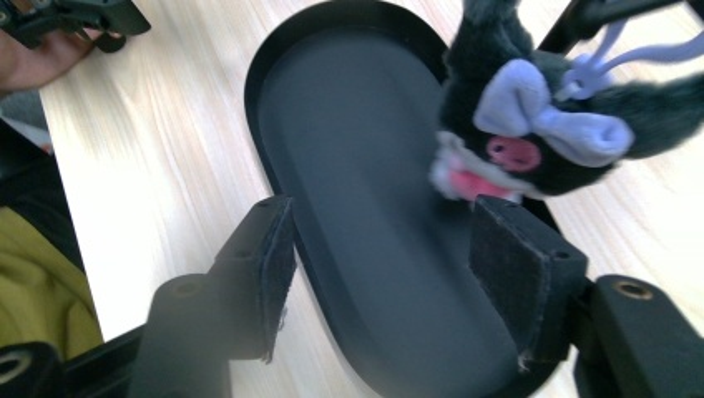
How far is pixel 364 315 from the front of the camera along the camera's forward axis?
0.240m

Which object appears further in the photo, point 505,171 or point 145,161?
point 145,161

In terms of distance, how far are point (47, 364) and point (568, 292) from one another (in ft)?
0.292

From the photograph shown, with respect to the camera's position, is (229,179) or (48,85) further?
(48,85)

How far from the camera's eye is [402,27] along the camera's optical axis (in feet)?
0.915

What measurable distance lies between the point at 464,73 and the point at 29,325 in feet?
1.170

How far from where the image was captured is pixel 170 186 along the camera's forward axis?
0.268m

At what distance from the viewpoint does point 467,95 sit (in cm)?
15.1

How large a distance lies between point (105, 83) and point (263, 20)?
0.139 metres

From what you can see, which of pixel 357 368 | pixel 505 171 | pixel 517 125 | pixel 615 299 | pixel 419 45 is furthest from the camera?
pixel 419 45

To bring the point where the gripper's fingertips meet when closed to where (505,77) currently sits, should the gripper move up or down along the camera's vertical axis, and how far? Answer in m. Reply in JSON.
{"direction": "up", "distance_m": 0.053}

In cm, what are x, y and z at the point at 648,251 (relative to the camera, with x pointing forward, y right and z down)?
(24.8, 20.7, 3.6)

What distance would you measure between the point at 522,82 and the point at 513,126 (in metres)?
0.019

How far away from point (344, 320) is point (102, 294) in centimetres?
17.0

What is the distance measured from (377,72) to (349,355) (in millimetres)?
211

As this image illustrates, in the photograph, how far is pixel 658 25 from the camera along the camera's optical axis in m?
0.295

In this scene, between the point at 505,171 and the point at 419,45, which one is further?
the point at 419,45

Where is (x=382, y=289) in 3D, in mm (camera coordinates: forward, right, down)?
(244, 22, 61)

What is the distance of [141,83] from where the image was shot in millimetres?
290

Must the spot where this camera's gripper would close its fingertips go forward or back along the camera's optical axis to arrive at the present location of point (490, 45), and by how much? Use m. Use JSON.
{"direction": "forward", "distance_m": 0.019}

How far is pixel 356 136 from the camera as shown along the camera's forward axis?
27.3 cm

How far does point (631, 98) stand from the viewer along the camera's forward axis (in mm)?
119

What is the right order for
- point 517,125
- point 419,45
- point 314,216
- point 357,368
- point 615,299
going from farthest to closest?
1. point 419,45
2. point 314,216
3. point 357,368
4. point 517,125
5. point 615,299

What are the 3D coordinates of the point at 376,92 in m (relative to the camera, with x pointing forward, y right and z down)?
(0.282, 0.020, -0.085)

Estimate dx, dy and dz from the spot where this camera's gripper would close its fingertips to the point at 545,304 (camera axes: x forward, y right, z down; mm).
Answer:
(-42, 29, 12)

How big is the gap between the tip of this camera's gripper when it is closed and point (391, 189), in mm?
151

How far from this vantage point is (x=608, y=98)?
124 mm
